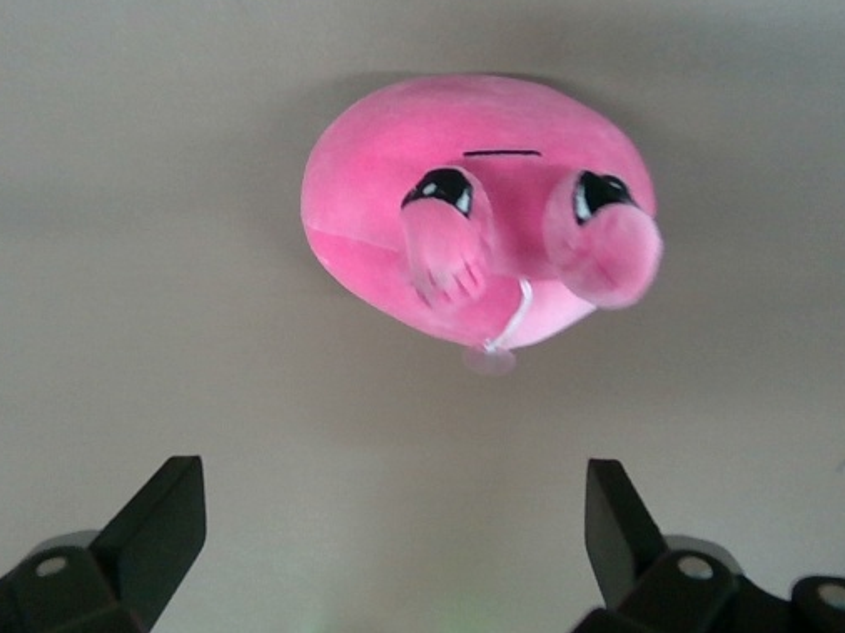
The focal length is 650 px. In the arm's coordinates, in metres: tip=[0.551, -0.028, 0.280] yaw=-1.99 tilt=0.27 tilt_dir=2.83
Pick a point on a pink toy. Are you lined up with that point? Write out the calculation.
Pink toy: pixel (476, 204)
Where the gripper would land: (403, 272)
Offset right in the picture ≈ 0.030 m
Offset up in the picture ≈ 0.046 m
Picture right, in the arm's axes = (cos(yaw), sin(yaw)) = (cos(-1.99), sin(-1.99)) = (-0.407, -0.913)
Picture up, in the arm's axes = (-sin(yaw), cos(yaw)) = (0.913, -0.407)
Move = offset right × picture right + offset up × picture up = 0.030 × (-0.407, -0.913) + 0.046 × (0.913, -0.407) = (0.030, -0.046) m
Goal = tip + move = (0.551, -0.028) + (0.030, -0.046) = (0.581, -0.074) m
Length of the move = √(0.030² + (-0.046)²) = 0.055 m
Lined up (within 0.02 m)? 0.055 ≥ 0.02, so no
